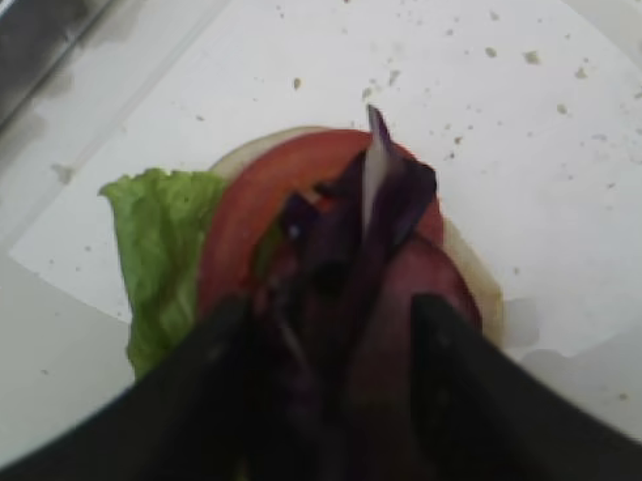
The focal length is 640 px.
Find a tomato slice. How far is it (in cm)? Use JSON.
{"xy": [305, 161], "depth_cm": 14.9}
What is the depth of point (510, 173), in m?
0.172
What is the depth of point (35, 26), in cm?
15.1
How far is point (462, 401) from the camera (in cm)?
8.8
